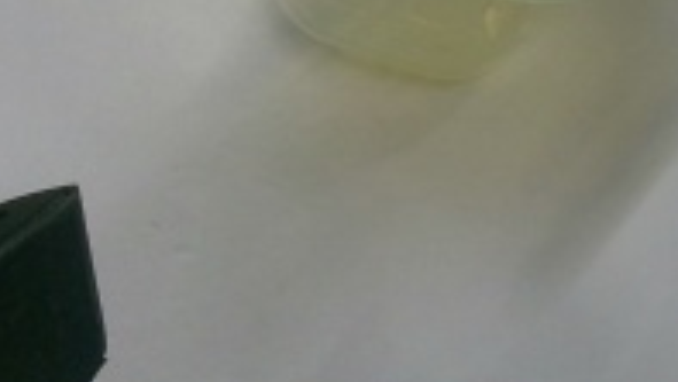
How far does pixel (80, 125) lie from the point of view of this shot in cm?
18.0cm
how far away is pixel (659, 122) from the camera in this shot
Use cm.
17.4cm
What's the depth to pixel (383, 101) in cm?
18.1cm
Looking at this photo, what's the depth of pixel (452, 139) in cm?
17.4cm
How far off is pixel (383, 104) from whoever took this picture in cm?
18.1cm
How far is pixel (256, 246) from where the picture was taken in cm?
15.9cm
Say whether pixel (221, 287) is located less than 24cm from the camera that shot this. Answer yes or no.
Yes
